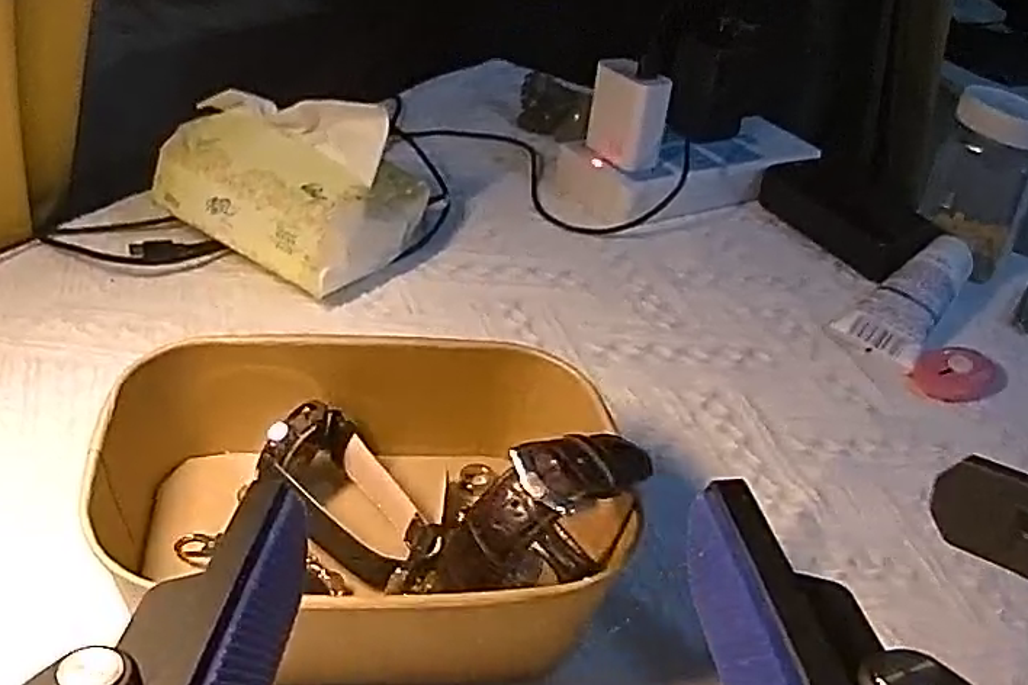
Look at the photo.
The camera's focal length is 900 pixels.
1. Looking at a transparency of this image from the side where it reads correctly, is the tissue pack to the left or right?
Left
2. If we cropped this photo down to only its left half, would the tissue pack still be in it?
Yes
